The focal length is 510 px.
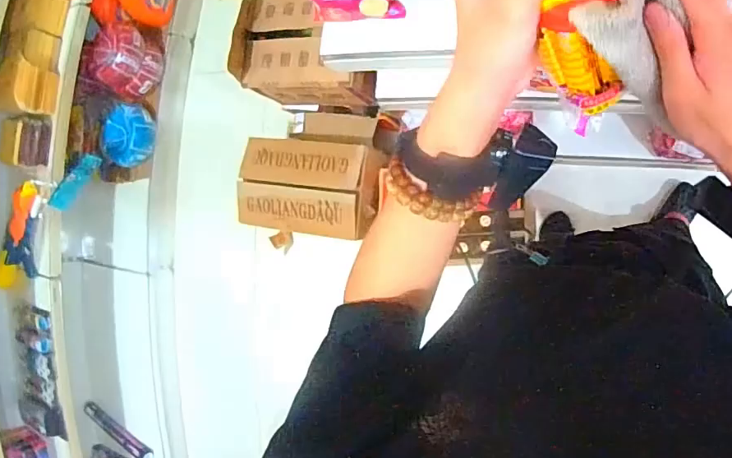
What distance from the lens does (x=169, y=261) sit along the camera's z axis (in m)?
1.94

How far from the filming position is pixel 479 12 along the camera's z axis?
10.58 inches

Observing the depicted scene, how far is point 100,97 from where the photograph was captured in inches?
65.81

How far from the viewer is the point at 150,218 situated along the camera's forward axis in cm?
183.3

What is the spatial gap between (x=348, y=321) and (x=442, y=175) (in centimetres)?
15.1

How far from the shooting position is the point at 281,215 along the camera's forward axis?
1.43m

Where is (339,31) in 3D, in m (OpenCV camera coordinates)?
(-0.056, -0.335, 0.827)

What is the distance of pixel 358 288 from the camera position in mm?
420

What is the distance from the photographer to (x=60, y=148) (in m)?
1.44

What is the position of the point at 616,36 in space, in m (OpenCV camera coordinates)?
(0.135, -0.107, 0.240)

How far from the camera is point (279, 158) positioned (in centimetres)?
139.0

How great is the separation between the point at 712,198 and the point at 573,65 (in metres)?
0.17

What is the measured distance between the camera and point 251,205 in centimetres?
143.1

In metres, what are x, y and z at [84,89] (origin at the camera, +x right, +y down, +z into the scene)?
(-1.087, -0.488, 1.645)
